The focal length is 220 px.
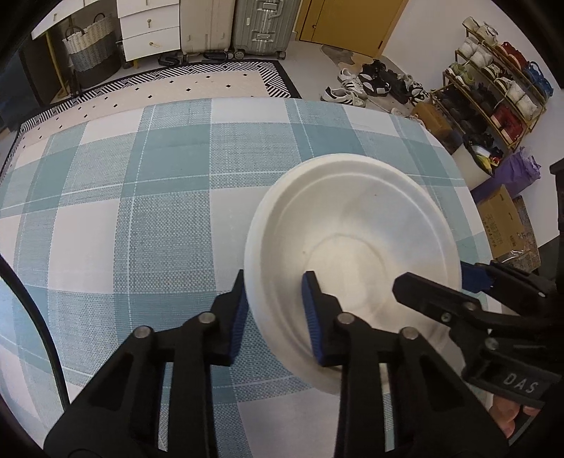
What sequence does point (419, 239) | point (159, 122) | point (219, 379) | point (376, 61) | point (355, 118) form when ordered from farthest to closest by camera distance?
point (376, 61), point (355, 118), point (159, 122), point (419, 239), point (219, 379)

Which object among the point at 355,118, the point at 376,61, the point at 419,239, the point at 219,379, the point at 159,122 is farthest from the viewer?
the point at 376,61

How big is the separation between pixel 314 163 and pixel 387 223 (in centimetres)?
6.9

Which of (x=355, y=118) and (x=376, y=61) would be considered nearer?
(x=355, y=118)

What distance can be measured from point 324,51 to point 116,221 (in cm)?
187.9

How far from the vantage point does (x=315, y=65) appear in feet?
3.764

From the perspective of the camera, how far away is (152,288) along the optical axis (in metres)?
0.116

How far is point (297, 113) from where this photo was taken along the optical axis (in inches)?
8.03

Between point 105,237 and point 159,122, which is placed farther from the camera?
point 159,122

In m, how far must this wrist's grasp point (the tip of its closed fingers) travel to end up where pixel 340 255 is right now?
0.046

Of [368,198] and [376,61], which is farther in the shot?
[376,61]

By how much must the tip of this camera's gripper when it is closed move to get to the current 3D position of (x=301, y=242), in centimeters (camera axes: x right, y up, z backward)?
(1.6, 2.1, -0.2)

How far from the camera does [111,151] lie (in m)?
0.148

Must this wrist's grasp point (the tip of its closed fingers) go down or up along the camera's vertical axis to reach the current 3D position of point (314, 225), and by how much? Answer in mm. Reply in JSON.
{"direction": "up", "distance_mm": 32}

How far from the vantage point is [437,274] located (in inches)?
4.39

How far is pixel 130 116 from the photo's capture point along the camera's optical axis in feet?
0.548

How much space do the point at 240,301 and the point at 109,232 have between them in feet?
0.373

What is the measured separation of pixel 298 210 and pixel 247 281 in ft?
0.177

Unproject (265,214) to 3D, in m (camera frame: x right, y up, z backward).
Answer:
(-0.005, 0.003, -0.103)

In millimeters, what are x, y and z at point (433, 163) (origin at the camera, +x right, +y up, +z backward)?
(208, 76, -227)

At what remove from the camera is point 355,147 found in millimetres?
200

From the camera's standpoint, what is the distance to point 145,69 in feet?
2.855

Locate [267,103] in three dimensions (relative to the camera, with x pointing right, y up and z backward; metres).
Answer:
(-0.010, 0.122, -0.203)

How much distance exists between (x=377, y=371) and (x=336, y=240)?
102mm

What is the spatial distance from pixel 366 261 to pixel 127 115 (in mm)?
260

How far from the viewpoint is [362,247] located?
14.6cm

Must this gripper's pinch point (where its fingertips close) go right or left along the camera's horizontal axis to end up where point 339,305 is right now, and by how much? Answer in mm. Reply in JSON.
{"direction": "right", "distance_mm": 28}
